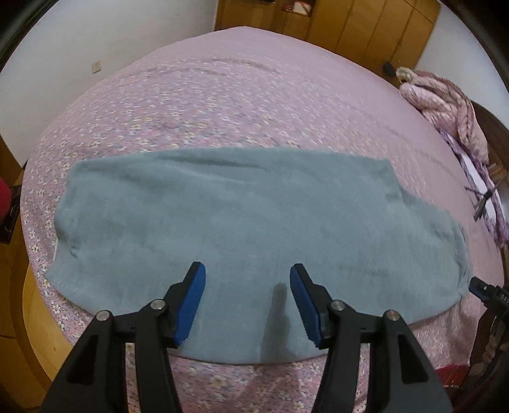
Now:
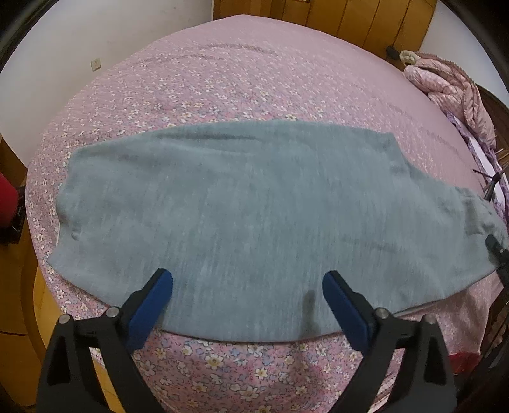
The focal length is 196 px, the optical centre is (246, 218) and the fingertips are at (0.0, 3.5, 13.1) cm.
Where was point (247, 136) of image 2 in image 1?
[251, 164]
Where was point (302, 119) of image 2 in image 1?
[303, 145]
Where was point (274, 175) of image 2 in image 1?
[276, 204]
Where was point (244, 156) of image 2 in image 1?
[248, 184]
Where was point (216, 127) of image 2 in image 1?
[220, 152]
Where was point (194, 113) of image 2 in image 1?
[197, 134]
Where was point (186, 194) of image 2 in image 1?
[189, 221]
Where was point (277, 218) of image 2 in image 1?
[278, 247]
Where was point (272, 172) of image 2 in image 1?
[274, 201]
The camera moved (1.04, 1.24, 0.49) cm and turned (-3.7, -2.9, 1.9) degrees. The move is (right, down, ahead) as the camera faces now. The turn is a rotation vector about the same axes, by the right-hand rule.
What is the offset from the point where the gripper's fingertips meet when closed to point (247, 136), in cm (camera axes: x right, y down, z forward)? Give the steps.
In image 1: (251, 164)
Lens distortion: too large to triangulate
Depth by eye ≈ 17.4 cm
Right of the camera ≈ 0.1 cm
Down from the camera ≈ -7.7 cm
From the fingertips = (right, down, depth) − fingertips = (0.1, -7.7, 17.4) − (0.0, 3.5, 13.1) = (0.1, -11.2, 4.3) cm
Between the fingers? no
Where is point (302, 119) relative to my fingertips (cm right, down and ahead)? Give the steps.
In image 1: (303, 145)
Lens distortion: too large to triangulate
Depth by eye ≈ 21.0 cm
Right of the camera ≈ 6.8 cm
Down from the camera ≈ -12.0 cm
From the fingertips = (right, down, depth) − fingertips = (6.8, -12.0, 21.0) − (0.0, 3.5, 13.1) = (6.8, -15.5, 7.9) cm
Between the fingers? no
